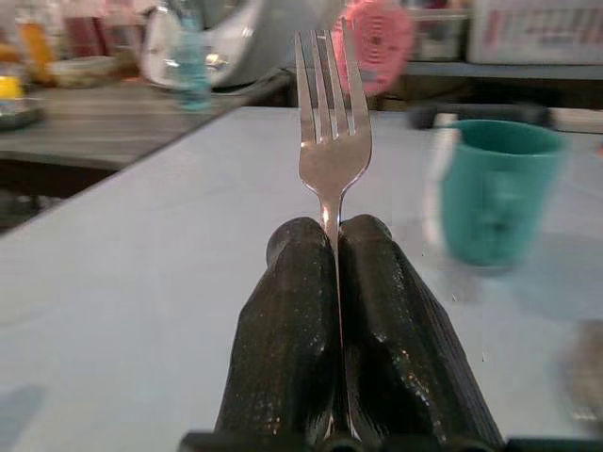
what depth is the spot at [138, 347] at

21 cm or so.

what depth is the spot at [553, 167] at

22 cm or so.

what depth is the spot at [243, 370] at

6 cm or so.

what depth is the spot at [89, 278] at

27 cm or so.

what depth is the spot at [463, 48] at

62 cm or so.

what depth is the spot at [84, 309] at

24 cm or so.

